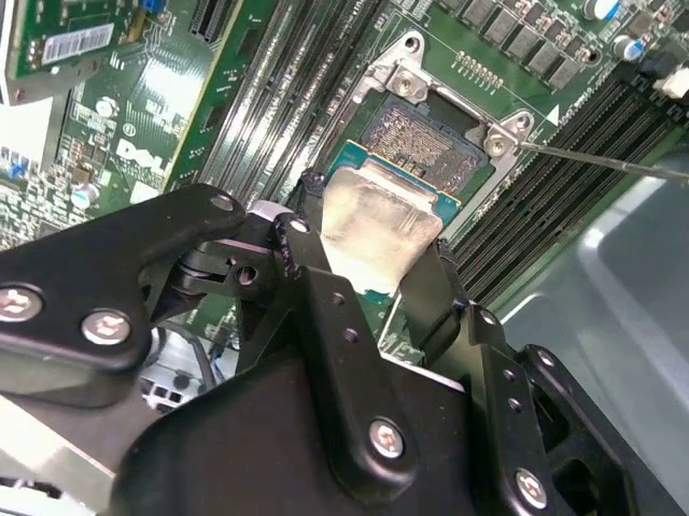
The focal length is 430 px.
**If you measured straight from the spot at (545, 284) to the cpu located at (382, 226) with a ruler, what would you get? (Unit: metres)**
Approx. 0.113 m.

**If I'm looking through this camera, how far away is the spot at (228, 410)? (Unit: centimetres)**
Approx. 6.1 cm.

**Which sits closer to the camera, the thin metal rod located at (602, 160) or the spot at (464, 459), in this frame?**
The spot at (464, 459).

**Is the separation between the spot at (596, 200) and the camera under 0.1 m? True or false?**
False.

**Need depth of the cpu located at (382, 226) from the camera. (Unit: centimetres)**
Approx. 14.7 cm.

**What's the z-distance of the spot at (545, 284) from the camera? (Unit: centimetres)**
Approx. 21.3 cm.

